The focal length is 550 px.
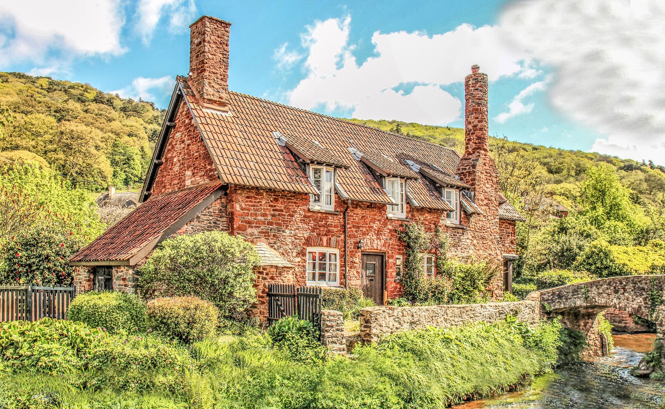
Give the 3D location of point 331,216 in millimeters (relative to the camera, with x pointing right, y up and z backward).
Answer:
(-48, -399, -19031)

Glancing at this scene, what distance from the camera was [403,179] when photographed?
860 inches

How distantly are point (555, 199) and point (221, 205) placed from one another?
54707 mm

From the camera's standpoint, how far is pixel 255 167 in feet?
57.3

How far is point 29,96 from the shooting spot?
58.4 m

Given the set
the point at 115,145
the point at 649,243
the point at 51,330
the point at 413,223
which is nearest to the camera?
the point at 51,330

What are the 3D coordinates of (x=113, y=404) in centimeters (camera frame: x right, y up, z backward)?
(-373, -341, -946)

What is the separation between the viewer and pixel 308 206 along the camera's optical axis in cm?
1838

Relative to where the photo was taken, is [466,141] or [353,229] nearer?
[353,229]

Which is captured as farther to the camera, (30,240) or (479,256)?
(479,256)

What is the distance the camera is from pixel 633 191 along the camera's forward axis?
70.8 m

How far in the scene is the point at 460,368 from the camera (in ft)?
49.0

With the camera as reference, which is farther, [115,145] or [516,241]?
[115,145]

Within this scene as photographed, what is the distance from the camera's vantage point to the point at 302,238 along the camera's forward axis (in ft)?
59.5

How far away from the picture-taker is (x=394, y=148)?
2573 centimetres

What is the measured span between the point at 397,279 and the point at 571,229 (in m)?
19.9

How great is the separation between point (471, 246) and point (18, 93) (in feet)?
181

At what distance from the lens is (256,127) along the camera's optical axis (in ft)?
65.0

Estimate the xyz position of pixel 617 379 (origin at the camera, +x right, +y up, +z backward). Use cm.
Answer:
(928, -569, -1805)

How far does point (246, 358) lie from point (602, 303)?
14.8m

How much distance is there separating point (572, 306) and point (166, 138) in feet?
53.9

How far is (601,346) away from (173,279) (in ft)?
58.4

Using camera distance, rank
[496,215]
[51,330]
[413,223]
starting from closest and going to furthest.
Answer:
1. [51,330]
2. [413,223]
3. [496,215]
